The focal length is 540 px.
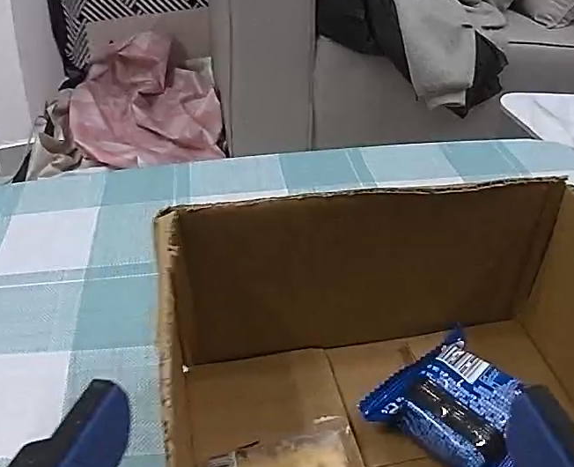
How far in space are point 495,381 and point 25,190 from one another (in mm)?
423

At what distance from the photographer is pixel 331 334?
0.943ft

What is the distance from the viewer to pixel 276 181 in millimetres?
455

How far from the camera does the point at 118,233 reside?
1.338 feet

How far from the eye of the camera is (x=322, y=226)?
248mm

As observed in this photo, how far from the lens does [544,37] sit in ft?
4.345

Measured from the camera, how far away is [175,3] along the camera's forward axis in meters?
1.761

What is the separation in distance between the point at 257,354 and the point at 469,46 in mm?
1095

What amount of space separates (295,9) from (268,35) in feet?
0.269

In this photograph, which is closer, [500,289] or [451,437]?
[451,437]

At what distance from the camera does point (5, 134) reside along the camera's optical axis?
1355 mm

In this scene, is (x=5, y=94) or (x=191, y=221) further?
(x=5, y=94)

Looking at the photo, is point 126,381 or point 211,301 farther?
point 126,381

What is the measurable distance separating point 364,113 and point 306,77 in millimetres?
163

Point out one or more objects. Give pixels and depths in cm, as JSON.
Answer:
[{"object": "blue Oreo pack", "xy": [443, 418], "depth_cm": 22.8}]

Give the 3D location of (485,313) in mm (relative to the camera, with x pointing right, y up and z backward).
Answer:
(114, -46, -295)

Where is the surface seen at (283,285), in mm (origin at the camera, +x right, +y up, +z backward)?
(-2, -25, -264)

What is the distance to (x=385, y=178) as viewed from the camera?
462mm
